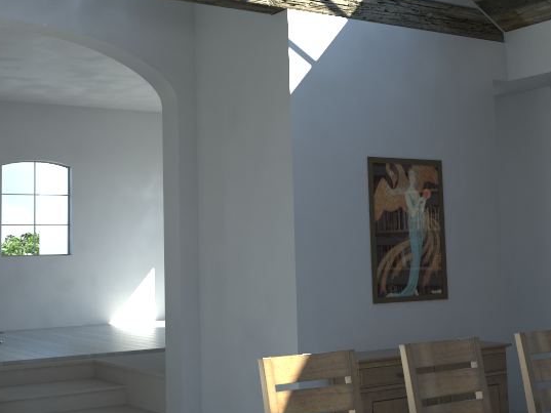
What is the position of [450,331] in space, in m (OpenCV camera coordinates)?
(1.31, 0.93, 6.94)

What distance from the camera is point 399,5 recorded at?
6.87 m

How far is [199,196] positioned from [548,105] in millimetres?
3095

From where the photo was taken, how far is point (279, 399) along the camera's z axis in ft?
11.8

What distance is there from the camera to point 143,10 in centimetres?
701

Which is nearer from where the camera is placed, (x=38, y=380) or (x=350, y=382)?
(x=350, y=382)

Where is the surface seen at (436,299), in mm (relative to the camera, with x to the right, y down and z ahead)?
(1192, 689, 6859)

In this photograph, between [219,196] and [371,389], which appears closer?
[371,389]

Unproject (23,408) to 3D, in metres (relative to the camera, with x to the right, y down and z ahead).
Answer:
(-2.02, 1.61, 7.30)

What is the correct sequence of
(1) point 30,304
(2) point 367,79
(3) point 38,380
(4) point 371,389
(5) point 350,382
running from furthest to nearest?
1. (1) point 30,304
2. (3) point 38,380
3. (2) point 367,79
4. (4) point 371,389
5. (5) point 350,382

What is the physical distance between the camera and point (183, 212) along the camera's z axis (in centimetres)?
712

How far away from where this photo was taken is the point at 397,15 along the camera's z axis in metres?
6.84

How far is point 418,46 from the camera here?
693 centimetres

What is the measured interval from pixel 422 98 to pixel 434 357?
317 centimetres

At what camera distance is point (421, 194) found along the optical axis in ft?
22.5

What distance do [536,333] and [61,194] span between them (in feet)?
28.3

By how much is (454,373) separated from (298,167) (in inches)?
92.4

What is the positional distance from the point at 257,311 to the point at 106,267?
243 inches

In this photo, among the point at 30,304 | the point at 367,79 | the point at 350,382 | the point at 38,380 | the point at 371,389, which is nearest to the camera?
the point at 350,382

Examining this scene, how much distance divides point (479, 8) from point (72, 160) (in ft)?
21.3

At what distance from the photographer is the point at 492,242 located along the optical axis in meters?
7.26

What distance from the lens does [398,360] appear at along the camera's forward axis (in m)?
6.18

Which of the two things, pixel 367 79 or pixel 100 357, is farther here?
pixel 100 357
